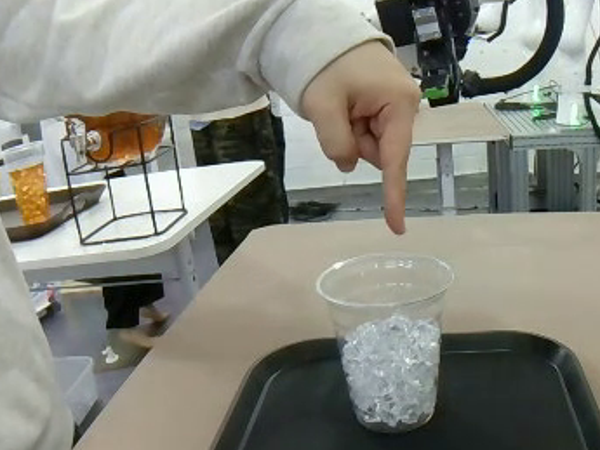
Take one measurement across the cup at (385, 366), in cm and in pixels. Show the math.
Real size ≈ 12.7 cm
Opposite edges: (385, 254), (385, 431)
Size in the image = 431 − 254 = 177 px
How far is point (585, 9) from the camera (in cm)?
211.2
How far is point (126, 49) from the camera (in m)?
0.408
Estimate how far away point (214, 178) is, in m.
1.194
